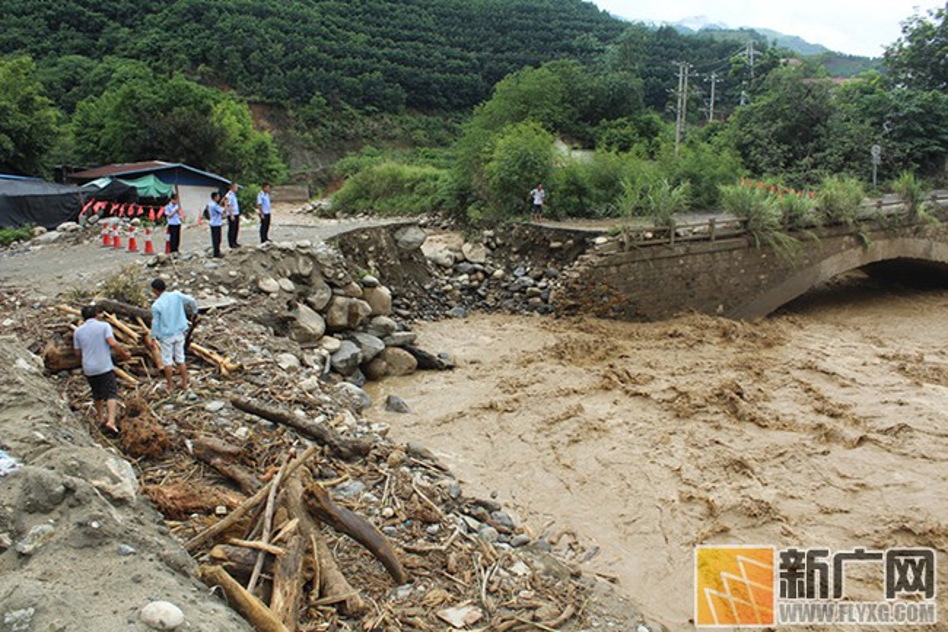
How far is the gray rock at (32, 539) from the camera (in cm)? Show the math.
Edge pixels: (18, 553), (51, 523)
Physical span ≈ 23.3 cm
Apparent span = sqrt((51 - 18)^2 + (553 - 523)^2) = 45 px
Focal length ≈ 680 px
Depth = focal length * physical span / apparent span = 680 * 23.3 / 45 = 352.1 cm
